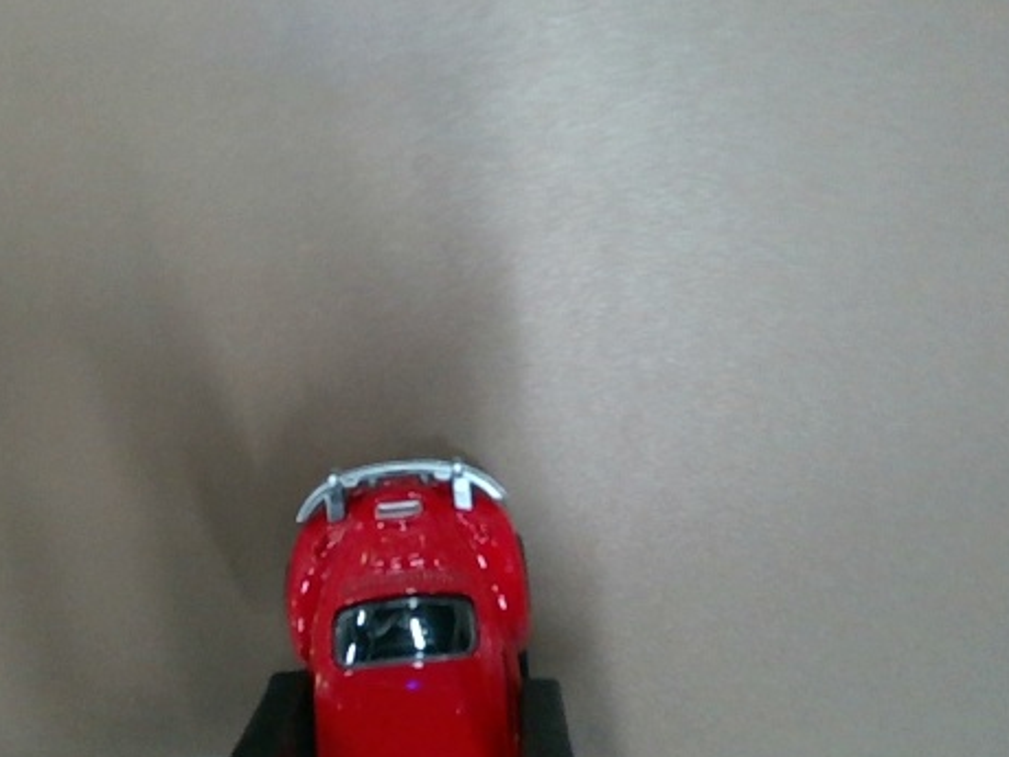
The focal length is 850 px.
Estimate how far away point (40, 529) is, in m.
0.171
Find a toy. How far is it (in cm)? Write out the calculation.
Position in the image: (406, 582)
Edges: (314, 702), (518, 702)
Size in the image = 518 - 314 = 204 px
Real size: about 3.5 cm
Distance from the camera = focal length * real size / size in the image = 850 * 3.5 / 204 = 14.6 cm
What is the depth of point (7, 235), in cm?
16.2
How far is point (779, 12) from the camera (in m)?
0.162
